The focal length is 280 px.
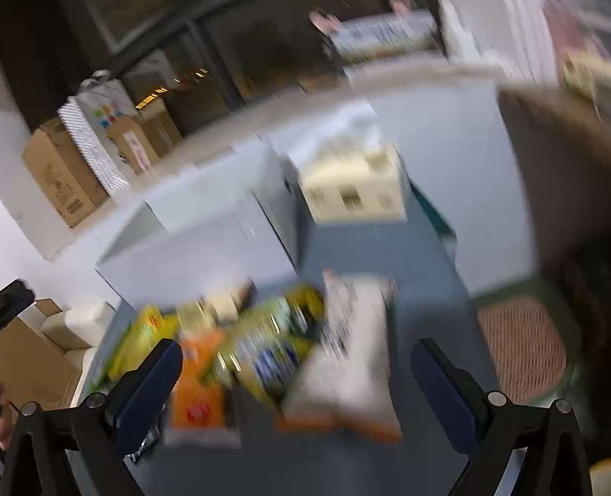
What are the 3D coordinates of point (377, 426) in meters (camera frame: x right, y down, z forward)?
(0.048, 0.114, 0.146)

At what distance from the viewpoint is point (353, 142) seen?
0.331 m

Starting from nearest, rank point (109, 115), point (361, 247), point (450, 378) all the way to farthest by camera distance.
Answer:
point (450, 378) → point (361, 247) → point (109, 115)

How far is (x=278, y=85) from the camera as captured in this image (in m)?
0.877

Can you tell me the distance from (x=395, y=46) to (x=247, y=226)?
66.1cm

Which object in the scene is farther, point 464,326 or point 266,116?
point 266,116

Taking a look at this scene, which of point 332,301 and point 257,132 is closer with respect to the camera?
point 332,301

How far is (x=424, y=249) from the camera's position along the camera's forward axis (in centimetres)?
30.5

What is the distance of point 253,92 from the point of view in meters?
0.896

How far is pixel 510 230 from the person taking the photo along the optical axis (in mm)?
568

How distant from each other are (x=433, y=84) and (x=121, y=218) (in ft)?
2.429

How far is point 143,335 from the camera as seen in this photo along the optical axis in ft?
0.980

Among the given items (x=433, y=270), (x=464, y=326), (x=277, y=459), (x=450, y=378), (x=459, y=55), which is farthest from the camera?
(x=459, y=55)

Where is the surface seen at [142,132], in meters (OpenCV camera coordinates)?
(-0.526, -0.386, 0.726)

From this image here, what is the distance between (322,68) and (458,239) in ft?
2.364

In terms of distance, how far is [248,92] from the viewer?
894 millimetres

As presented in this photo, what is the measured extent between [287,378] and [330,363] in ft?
0.142

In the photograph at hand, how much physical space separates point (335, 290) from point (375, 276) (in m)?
0.073

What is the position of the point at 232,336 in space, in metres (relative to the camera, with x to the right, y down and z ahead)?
(-0.064, 0.077, 0.226)

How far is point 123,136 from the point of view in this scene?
0.722 meters

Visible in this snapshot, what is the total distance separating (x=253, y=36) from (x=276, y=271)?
0.890 m

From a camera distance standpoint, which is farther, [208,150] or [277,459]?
[208,150]

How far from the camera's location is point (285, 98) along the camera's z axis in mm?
724
